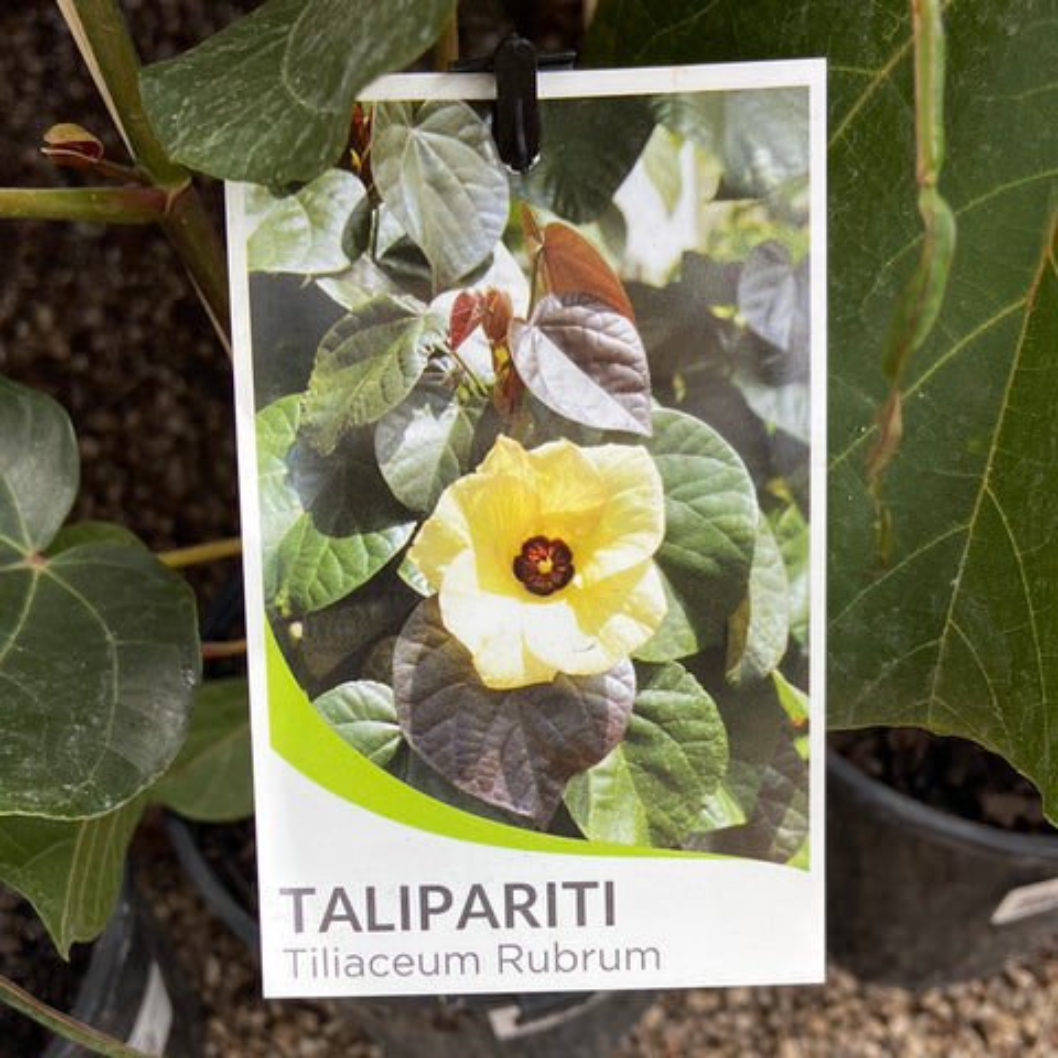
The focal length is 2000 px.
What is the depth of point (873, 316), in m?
0.290
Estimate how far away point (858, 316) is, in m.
0.290
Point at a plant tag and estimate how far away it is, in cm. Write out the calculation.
Pixel: (541, 543)
Opposite edges: (514, 992), (560, 73)
Span in pixels = √((560 − 514)² + (992 − 73)²) = 920 px
Physical span ≈ 13.1 cm
Distance from the camera = focal length × physical span ÷ span in pixels = 2000 × 13.1 ÷ 920 = 28.5 cm
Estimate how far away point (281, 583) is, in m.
0.286
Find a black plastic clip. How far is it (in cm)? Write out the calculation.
Pixel: (516, 98)
Opposite edges: (512, 34), (519, 170)
Span in pixels = √((519 − 512)² + (170 − 34)²) = 136 px
Physical span ≈ 1.8 cm
Distance from the camera = focal length × physical span ÷ span in pixels = 2000 × 1.8 ÷ 136 = 26.5 cm
